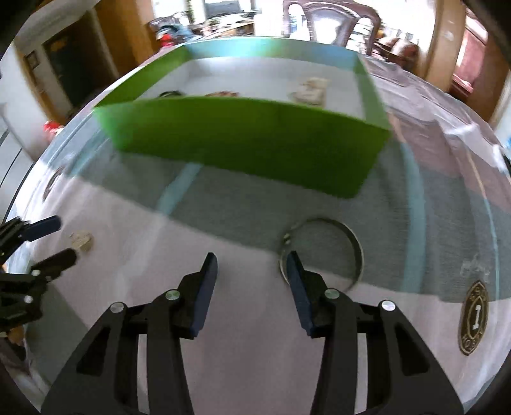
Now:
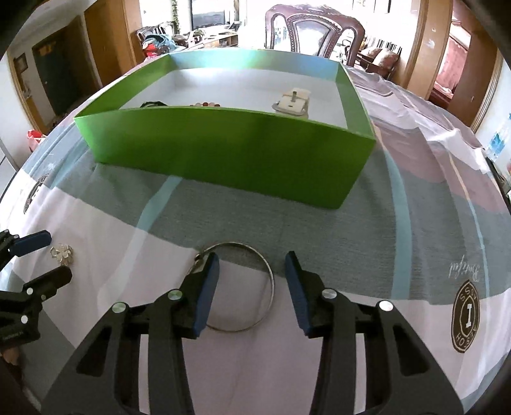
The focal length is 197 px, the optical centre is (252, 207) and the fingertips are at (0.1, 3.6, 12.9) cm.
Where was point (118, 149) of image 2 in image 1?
[137, 138]
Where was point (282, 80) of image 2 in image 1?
[299, 69]
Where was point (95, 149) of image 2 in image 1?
[114, 138]
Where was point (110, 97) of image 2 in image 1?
[127, 87]
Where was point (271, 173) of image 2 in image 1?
[287, 161]
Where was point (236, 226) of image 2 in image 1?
[253, 212]
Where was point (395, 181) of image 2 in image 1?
[411, 174]
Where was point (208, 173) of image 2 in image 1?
[226, 161]
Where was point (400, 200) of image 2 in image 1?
[416, 193]
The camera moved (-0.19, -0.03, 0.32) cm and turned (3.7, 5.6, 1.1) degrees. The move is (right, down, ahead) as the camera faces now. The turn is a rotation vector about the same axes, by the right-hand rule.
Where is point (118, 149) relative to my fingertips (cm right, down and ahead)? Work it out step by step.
Same point in image 1: (137, 138)
Lens distortion: too large to triangulate
Estimated depth ~ 15.3 cm
Right of the camera ~ -13.1 cm
Down from the camera ~ -5.7 cm
From the fingertips = (right, down, depth) - fingertips = (-13.1, -5.7, 15.3) - (0.1, 3.6, 12.9) = (-13.2, -9.3, 2.4) cm
Between the fingers? no
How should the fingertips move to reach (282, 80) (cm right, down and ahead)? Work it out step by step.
Same point in image 1: (299, 69)
Lens distortion: too large to triangulate
Estimated depth ~ 24.2 cm
Right of the camera ~ 4.4 cm
Down from the camera ~ -18.6 cm
From the fingertips = (right, down, depth) - fingertips = (4.4, -18.6, 24.2) - (0.1, 3.6, 12.9) = (4.3, -22.2, 11.3) cm
Between the fingers? no
